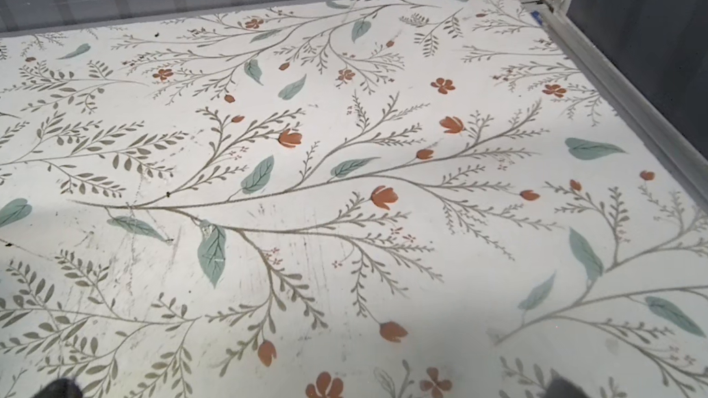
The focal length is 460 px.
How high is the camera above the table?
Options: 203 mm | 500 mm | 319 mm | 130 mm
203 mm

